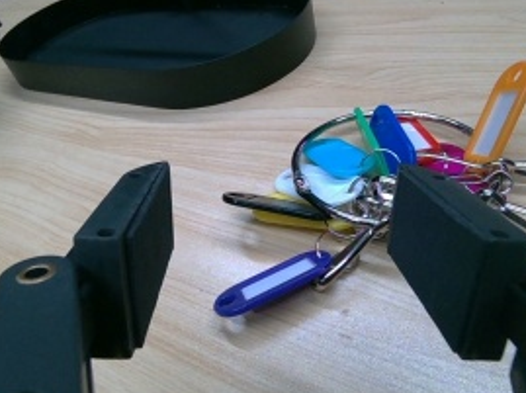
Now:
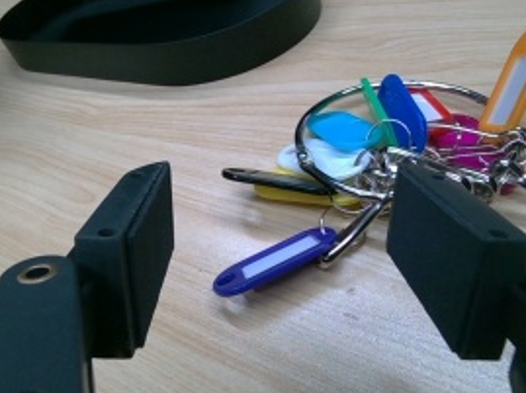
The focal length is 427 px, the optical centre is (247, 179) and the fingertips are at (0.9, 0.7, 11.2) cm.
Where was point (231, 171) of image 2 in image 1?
[231, 195]
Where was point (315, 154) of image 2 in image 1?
[311, 180]
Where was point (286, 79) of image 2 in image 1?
[282, 105]
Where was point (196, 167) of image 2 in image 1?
[195, 189]
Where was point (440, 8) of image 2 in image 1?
[429, 40]
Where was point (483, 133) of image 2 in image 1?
[468, 163]
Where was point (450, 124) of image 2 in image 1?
[437, 153]
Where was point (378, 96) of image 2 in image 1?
[370, 125]
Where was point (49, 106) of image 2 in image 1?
[50, 126]
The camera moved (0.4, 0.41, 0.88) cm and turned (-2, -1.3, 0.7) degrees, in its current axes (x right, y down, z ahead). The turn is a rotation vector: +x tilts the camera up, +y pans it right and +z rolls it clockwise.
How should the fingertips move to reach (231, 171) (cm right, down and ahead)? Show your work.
Same point in image 1: (231, 195)
Lens distortion: small
Without the rotation = (231, 195) rotated by (2, 1.3, -0.7) degrees = (241, 180)
Parallax in x = 241 − 231 = 10 px
Pixels from centre = 241 − 247 = -6 px
Depth = (focal length × move right − pixels from centre × move ahead) ÷ parallax = (427 × 0.4 − (-6) × 0.88) ÷ 10 = (170.8 − (-5.28)) ÷ 10 = 176.08 ÷ 10 = 17.6 cm
Right of the camera = (x − centre x) × depth ÷ focal length = (231 − 247) × 17.6 ÷ 427 = -0.7 cm
Down from the camera = (y − centre y) × depth ÷ focal length = (171 − 179) × 17.6 ÷ 427 = -0.3 cm
Offset = (right, down, depth) − fingertips = (-0.7, -0.3, 17.6) − (0.9, 0.7, 11.2) = (-1.6, -1.0, 6.4) cm
Between the fingers? no
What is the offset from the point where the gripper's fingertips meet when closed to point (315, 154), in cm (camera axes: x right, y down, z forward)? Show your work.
Same point in image 1: (311, 180)
Lens distortion: small
Without the rotation = (311, 180) rotated by (2, 1.3, -0.7) degrees = (321, 164)
Parallax in y = 164 − 154 = 10 px
Pixels from centre = 164 − 179 = -15 px
Depth = (focal length × move down − pixels from centre × move ahead) ÷ parallax = (427 × 0.41 − (-15) × 0.88) ÷ 10 = (175.07 − (-13.2)) ÷ 10 = 188.27 ÷ 10 = 18.8 cm
Right of the camera = (x − centre x) × depth ÷ focal length = (315 − 247) × 18.8 ÷ 427 = 3.0 cm
Down from the camera = (y − centre y) × depth ÷ focal length = (154 − 179) × 18.8 ÷ 427 = -1.1 cm
Offset = (right, down, depth) − fingertips = (3.0, -1.1, 18.8) − (0.9, 0.7, 11.2) = (2.1, -1.8, 7.6) cm
Between the fingers? no
